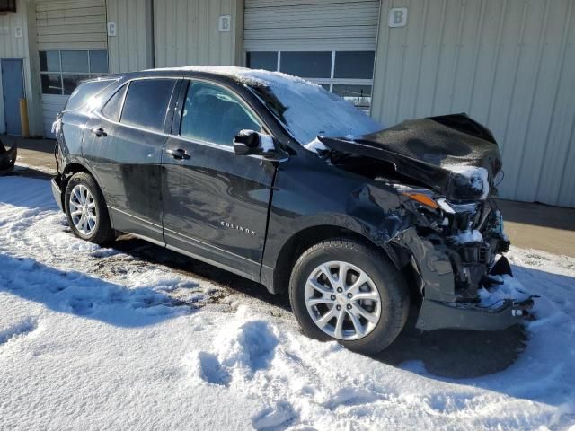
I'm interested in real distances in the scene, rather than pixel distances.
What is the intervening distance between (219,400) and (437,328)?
134 cm

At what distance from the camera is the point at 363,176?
2.85 metres

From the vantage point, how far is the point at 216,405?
2318 millimetres

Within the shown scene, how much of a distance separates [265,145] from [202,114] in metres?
0.84

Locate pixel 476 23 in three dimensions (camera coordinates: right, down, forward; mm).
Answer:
(3145, -3190, 7379)

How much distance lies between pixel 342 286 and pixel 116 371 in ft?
4.75

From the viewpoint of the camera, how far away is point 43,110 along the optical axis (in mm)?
14312

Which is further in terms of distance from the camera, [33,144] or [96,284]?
[33,144]

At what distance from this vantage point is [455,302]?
8.70 ft

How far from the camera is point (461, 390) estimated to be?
8.62 feet

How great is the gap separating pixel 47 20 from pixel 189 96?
12911mm

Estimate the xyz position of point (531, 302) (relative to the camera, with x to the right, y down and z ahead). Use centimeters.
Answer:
(159, 57, 289)

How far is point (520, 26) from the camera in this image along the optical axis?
7.11 metres

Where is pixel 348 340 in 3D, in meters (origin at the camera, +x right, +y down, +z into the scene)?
(0.40, 0.82, 2.90)

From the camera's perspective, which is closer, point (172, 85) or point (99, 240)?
point (172, 85)

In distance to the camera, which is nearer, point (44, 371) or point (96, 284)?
point (44, 371)

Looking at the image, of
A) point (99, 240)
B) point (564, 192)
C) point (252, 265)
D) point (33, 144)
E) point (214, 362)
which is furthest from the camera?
point (33, 144)

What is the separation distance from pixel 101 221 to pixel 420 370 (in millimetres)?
3287

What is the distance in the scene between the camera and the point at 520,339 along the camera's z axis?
3291mm

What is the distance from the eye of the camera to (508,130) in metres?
7.52

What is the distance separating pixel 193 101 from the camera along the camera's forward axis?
12.1ft

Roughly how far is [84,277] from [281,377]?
7.02 feet

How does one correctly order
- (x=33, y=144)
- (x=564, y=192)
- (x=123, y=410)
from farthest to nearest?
(x=33, y=144) → (x=564, y=192) → (x=123, y=410)
